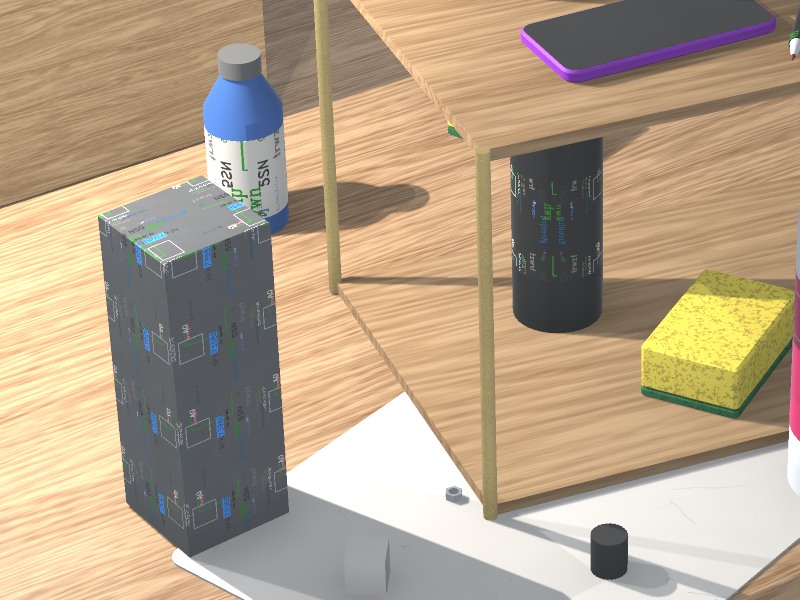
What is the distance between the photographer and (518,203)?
2.005 metres

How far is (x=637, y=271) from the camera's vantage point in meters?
2.103

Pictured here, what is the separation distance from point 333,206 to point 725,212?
288 millimetres

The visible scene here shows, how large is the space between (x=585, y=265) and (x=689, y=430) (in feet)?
0.470

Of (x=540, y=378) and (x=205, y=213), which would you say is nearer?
(x=205, y=213)

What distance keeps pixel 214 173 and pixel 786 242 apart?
399mm

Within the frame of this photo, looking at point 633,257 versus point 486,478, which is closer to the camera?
point 486,478

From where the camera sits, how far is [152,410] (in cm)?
183.1

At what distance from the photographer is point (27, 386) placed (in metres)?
2.027

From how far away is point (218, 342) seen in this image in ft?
5.906

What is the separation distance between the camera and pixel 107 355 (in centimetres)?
205.5

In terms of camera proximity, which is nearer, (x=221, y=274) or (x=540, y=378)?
(x=221, y=274)

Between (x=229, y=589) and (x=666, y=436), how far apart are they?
300 mm

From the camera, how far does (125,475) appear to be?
6.221 ft

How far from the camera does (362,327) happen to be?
2.068 metres

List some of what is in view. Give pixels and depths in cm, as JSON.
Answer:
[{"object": "phone", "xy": [641, 34], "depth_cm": 184.4}, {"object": "cap", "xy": [609, 551], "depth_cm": 181.9}]

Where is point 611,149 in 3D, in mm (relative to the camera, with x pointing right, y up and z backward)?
(155, 110, -2264)

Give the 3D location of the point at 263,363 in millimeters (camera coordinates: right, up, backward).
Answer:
(-81, -38, -1829)
